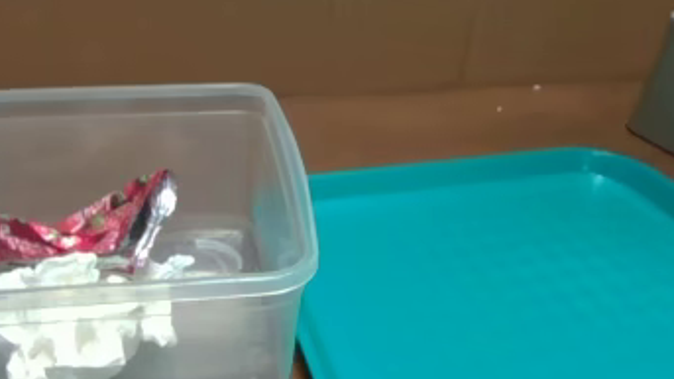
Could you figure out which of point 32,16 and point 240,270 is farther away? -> point 32,16
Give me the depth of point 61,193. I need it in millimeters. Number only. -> 366
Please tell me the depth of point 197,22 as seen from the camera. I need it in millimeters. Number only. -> 559
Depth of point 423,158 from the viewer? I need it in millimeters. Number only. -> 525
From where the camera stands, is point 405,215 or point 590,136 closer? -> point 405,215
